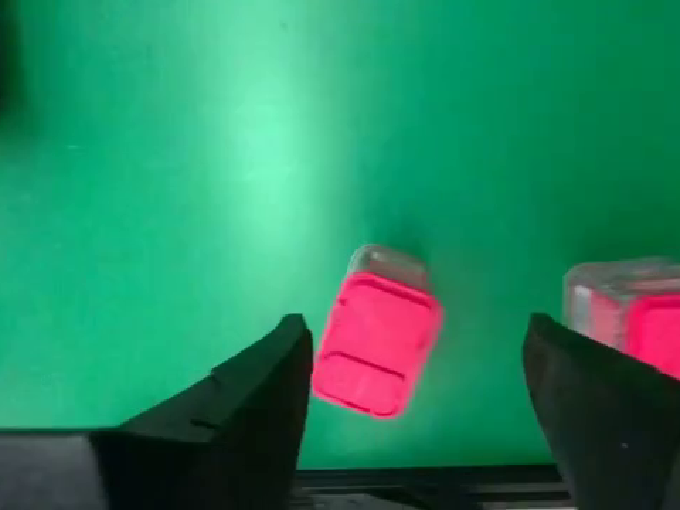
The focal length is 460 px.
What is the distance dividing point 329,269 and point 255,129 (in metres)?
0.096

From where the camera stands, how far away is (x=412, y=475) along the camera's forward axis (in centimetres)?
30.8

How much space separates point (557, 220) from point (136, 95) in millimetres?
266

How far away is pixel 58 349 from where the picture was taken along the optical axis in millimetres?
325

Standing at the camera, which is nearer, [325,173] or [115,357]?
[325,173]

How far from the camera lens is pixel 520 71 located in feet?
0.842

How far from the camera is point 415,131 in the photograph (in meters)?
0.270

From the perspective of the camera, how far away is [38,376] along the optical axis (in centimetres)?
33.1

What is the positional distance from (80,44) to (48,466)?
0.313 m

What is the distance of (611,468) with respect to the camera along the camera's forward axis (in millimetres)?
69

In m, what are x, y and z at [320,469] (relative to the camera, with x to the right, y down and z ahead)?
(-0.013, 0.150, 0.319)

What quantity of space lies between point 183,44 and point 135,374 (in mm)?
216

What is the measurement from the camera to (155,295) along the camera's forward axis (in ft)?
1.017

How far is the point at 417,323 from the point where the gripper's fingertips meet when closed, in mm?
95

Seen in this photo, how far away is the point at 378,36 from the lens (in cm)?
26.3

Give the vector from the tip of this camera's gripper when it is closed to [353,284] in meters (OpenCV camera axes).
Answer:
(-0.012, -0.007, 0.094)

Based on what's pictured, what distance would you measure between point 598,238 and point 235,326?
236mm

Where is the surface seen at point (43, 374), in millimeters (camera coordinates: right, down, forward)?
(-205, 83, 330)

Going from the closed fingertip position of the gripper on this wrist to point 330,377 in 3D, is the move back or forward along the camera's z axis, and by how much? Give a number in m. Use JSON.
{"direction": "forward", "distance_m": 0.101}

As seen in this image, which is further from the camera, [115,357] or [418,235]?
[115,357]

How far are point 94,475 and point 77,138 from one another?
1.007 ft

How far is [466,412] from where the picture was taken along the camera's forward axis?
30.0cm

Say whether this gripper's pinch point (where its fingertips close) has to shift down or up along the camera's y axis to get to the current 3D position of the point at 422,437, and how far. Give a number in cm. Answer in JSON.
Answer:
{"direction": "down", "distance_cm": 10.4}

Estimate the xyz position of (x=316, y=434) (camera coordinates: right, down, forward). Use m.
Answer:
(-0.015, 0.123, 0.315)
